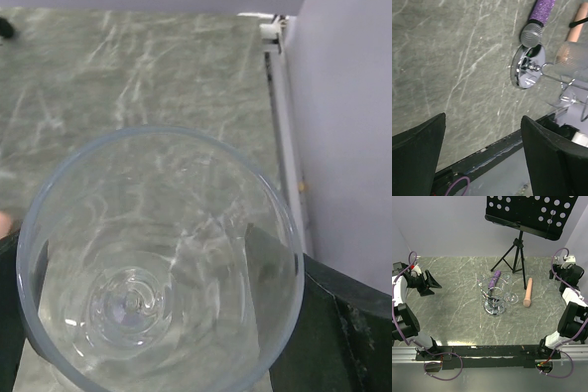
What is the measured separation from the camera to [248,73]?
400 mm

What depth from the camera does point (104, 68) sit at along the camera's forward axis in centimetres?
38.1

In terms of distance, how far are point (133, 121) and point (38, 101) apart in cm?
9.4

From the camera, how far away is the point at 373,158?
0.945 feet

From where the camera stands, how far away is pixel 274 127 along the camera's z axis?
0.383 metres

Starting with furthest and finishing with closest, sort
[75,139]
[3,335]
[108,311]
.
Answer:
[75,139] → [108,311] → [3,335]

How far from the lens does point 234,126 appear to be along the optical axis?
0.376 m

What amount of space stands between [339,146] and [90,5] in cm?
29.1

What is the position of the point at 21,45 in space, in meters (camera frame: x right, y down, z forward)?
(-0.178, -0.154, 0.378)

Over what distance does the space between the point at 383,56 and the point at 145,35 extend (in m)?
0.232

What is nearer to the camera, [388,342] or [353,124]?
[388,342]

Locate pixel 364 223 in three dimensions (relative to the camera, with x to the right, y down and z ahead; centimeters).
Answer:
(12.3, 2.0, 29.8)

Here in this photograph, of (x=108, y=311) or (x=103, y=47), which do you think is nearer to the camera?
(x=108, y=311)

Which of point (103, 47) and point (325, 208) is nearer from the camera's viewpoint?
point (325, 208)

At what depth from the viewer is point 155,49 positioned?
0.397 m

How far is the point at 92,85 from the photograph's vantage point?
372 mm

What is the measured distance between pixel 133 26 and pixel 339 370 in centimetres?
40.1

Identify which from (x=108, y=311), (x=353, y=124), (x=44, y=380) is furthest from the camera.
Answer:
(x=353, y=124)

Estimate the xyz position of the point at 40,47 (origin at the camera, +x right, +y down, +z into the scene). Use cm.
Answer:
(-15.8, -15.2, 38.1)

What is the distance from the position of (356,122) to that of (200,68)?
16.3 centimetres

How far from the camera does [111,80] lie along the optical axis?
1.237ft

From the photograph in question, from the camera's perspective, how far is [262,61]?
40.8 cm

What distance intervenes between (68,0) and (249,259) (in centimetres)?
37.7
